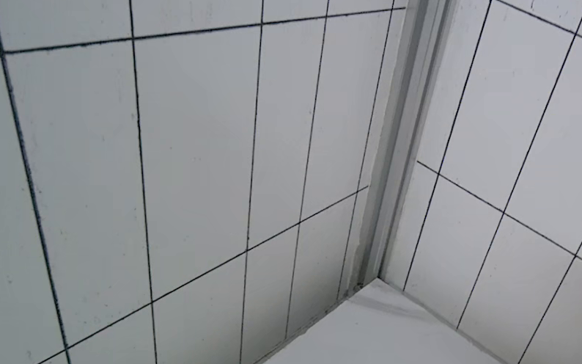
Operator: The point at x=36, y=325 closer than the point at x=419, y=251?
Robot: yes
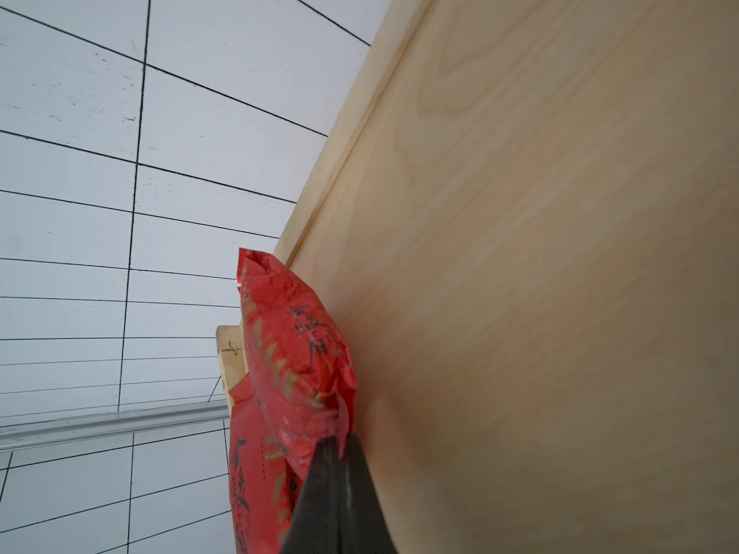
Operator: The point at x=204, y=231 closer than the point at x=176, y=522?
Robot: yes
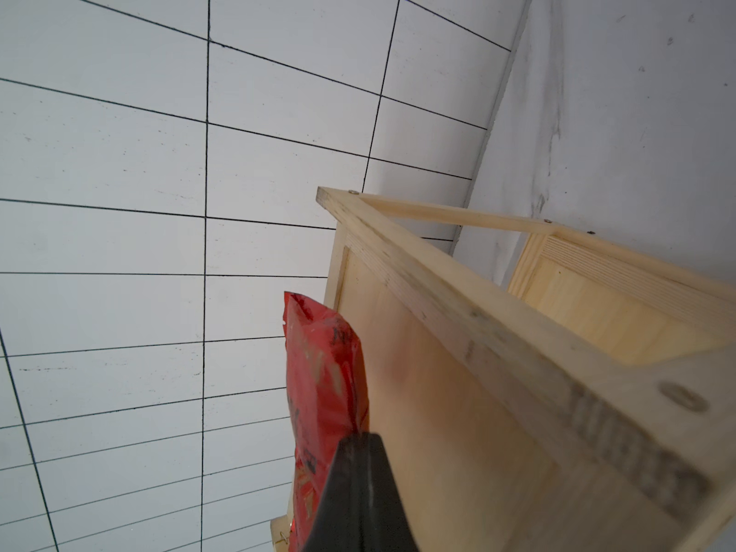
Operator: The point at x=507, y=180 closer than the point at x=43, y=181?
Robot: no
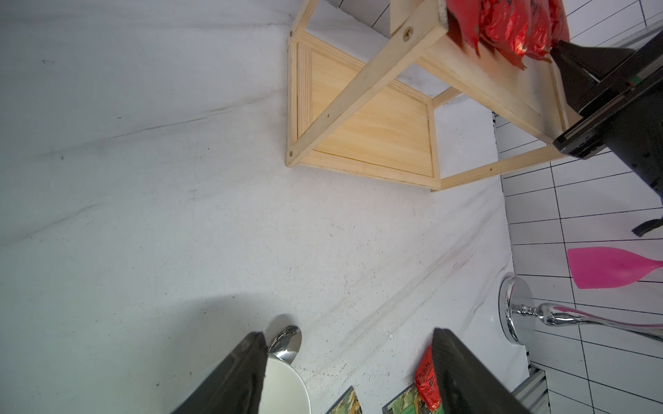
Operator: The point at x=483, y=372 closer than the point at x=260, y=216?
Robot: yes
